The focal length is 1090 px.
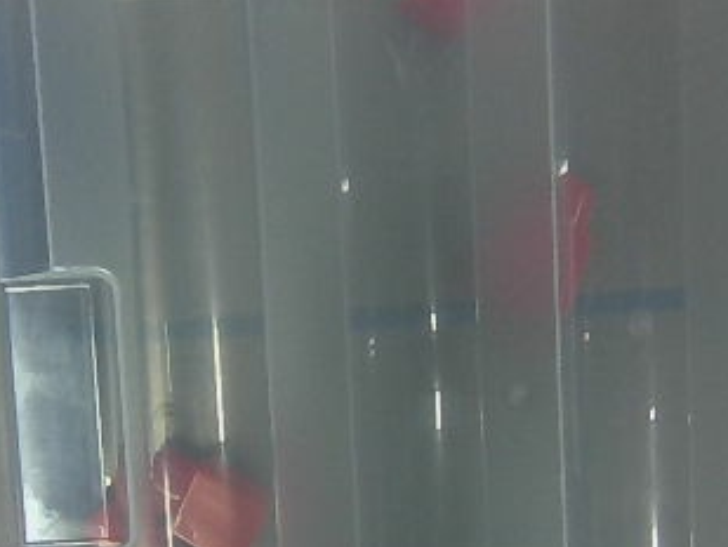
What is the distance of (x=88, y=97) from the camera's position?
304 mm

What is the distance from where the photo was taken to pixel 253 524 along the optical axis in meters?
0.309

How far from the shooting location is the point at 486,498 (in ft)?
1.023

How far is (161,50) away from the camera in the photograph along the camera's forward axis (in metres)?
0.305

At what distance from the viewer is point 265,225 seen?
307 mm

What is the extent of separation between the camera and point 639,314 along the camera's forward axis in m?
0.313

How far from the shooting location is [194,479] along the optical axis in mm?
307

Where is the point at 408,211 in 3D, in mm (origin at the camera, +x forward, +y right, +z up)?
(310, 12, 17)

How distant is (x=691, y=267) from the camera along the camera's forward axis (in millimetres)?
314

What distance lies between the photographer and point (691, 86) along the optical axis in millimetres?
313

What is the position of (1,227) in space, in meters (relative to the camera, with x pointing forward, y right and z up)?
(0.303, -0.102, 0.013)

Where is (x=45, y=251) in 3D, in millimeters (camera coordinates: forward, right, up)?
(305, -90, 6)
